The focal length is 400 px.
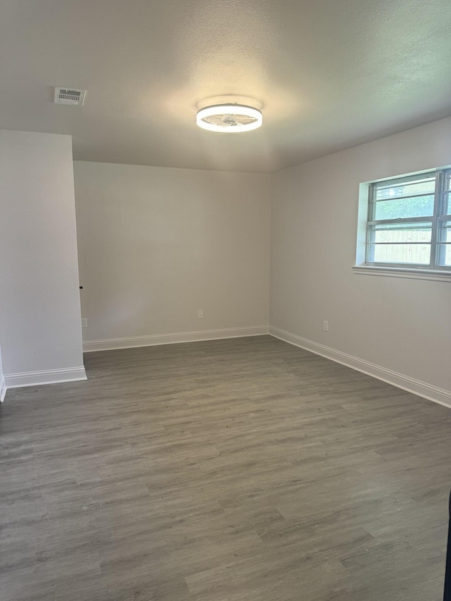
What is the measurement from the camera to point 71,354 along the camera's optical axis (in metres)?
4.11

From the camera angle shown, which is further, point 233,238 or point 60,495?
point 233,238

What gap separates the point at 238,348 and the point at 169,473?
3031mm

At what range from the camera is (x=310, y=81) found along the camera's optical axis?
253cm

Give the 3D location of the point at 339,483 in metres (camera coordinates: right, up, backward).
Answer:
(0.67, -1.08, -2.33)

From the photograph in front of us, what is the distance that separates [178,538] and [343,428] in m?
1.60

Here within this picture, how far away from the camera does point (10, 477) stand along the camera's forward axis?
2.41 m

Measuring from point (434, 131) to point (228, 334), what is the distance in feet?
12.3

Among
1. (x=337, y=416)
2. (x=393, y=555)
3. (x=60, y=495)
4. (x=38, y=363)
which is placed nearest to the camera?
(x=393, y=555)

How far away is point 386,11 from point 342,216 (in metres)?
2.86

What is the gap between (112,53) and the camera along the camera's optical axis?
217 cm

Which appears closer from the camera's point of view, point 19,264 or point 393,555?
point 393,555

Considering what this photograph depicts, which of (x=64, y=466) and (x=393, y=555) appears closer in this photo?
(x=393, y=555)

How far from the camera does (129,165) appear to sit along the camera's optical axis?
5.20 metres

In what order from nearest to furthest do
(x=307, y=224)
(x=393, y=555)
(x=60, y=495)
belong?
(x=393, y=555) → (x=60, y=495) → (x=307, y=224)

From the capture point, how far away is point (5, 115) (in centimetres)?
320

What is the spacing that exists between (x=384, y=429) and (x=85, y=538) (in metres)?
2.19

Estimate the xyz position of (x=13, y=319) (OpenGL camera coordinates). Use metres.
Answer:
(-2.05, -0.18, -3.86)

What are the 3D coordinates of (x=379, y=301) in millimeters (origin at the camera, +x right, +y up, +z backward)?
(1587, -11, -4085)

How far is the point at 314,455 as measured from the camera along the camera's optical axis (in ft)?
8.70

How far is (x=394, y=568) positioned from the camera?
67.7 inches

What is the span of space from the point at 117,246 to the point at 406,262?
351cm

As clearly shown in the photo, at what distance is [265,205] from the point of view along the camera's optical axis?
6.02m
